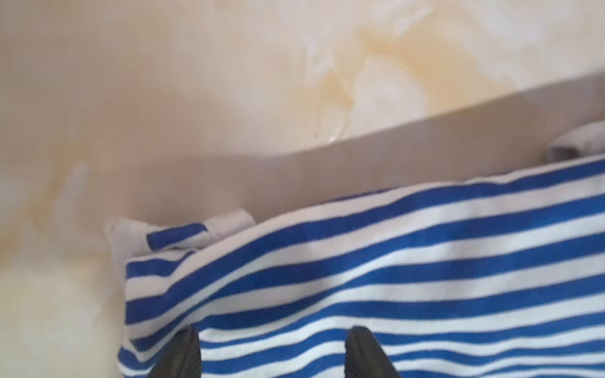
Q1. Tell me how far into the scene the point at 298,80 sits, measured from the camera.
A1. 10.7 cm

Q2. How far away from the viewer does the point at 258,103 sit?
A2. 10.7 cm

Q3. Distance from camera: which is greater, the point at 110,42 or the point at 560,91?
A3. the point at 560,91

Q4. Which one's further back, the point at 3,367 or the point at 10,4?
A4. the point at 3,367

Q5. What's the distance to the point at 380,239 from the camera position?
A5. 10.5 cm

